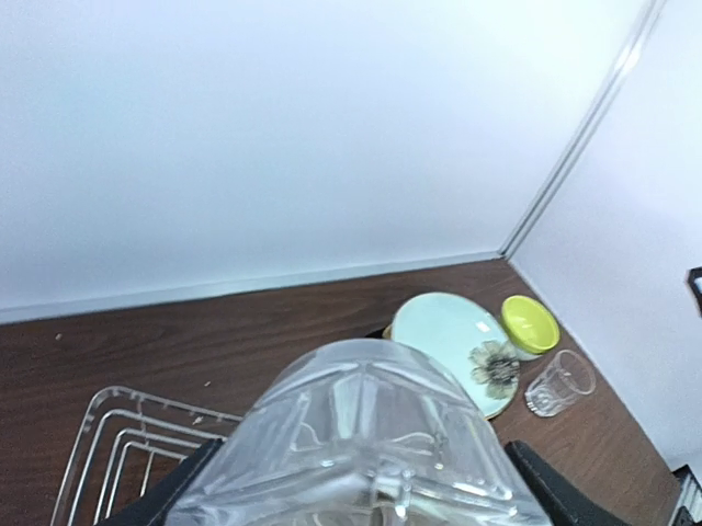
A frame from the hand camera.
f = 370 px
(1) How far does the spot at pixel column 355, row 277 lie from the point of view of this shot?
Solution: 62.3 cm
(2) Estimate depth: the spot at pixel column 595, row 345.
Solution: 72.9 cm
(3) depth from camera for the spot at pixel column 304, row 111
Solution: 39.7 cm
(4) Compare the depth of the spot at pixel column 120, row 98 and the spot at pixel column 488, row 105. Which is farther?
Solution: the spot at pixel column 488, row 105
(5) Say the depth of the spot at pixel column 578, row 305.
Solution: 76.4 cm
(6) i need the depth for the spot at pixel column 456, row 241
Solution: 76.9 cm
